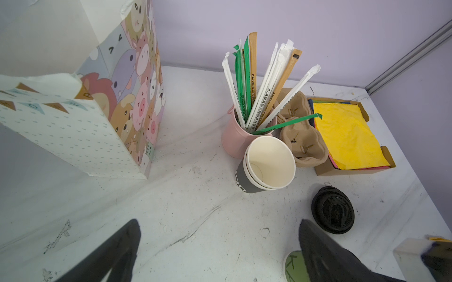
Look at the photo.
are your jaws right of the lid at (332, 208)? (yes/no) No.
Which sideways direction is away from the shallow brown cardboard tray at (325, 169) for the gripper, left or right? left
